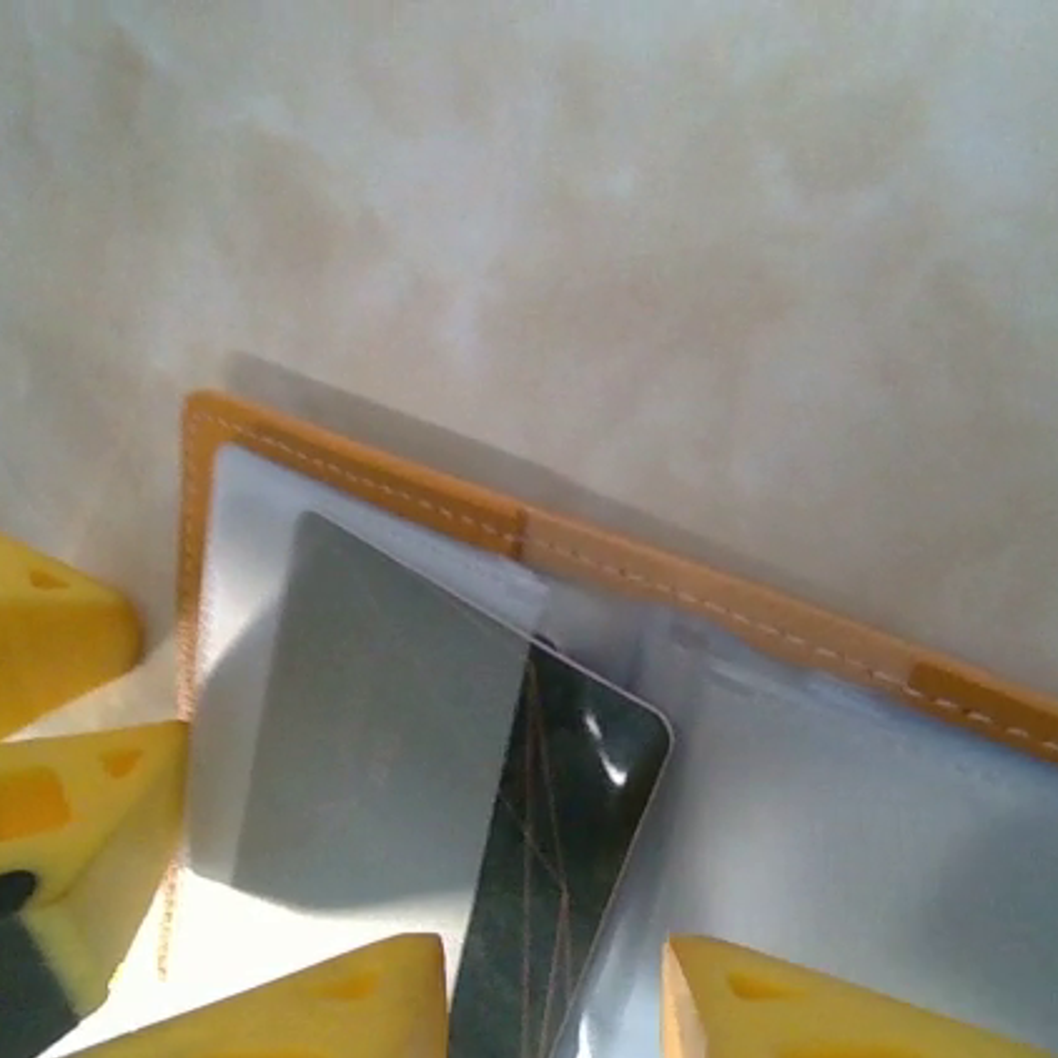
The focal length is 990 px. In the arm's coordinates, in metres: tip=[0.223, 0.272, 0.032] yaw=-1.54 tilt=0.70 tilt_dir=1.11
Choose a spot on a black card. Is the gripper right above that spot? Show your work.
Black card: at (555, 816)
Spot straight below the gripper: (650, 918)
Offset right in the image ≈ -0.012 m
Offset up in the image ≈ 0.009 m
Image right, in the arm's axes = (cos(yaw), sin(yaw)) = (cos(-1.54), sin(-1.54)) = (0.031, -1.000)
Image up, in the arm's axes = (-sin(yaw), cos(yaw)) = (1.000, 0.031)
Move = offset right × image right + offset up × image up = -0.012 × (0.031, -1.000) + 0.009 × (1.000, 0.031) = (0.009, 0.012) m
New position = tip + move = (0.223, 0.272) + (0.009, 0.012) = (0.232, 0.284) m
Distance to move = √(0.009² + 0.012²) = 0.015 m
Lined up (within 0.02 m)? 0.015 < 0.02, so yes
